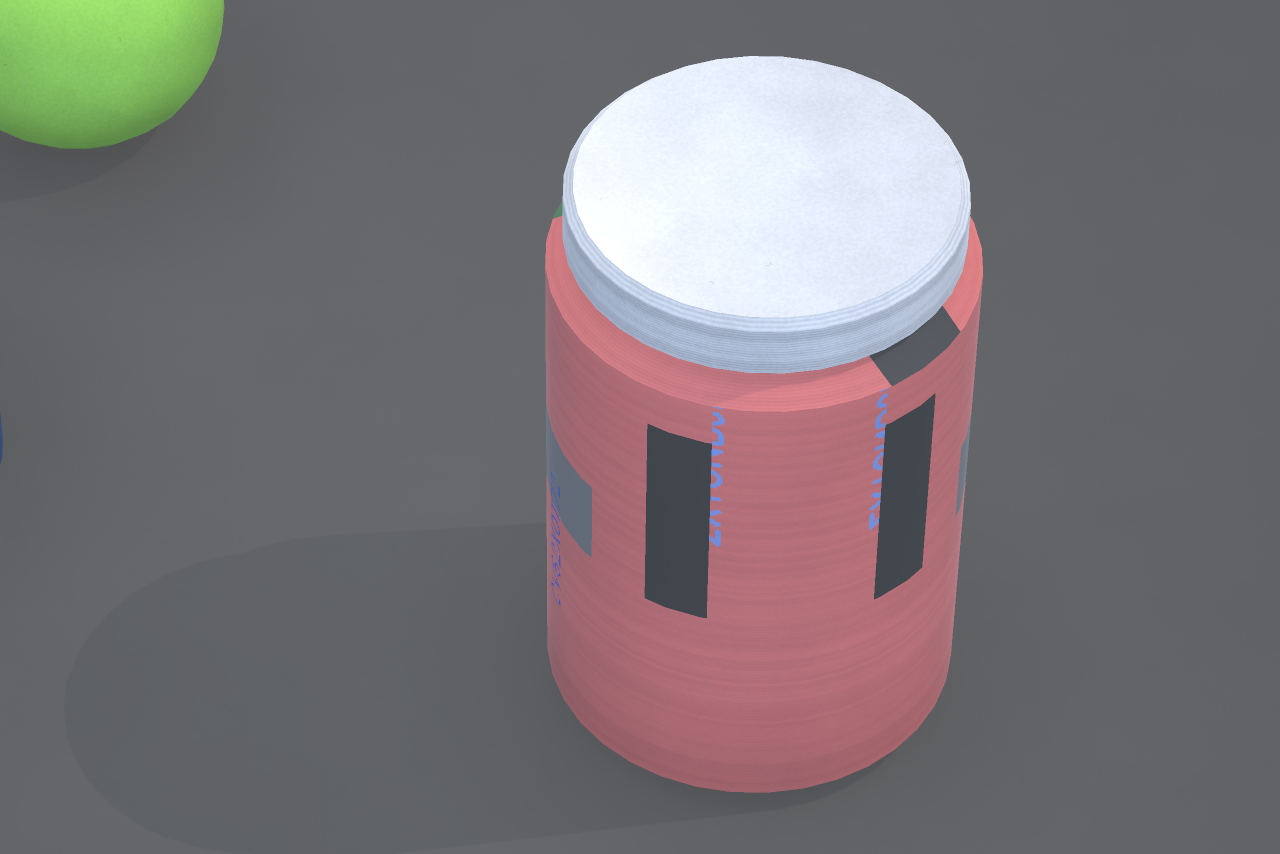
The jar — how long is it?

15.6cm.

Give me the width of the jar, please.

8.6cm.

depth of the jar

91.8cm.

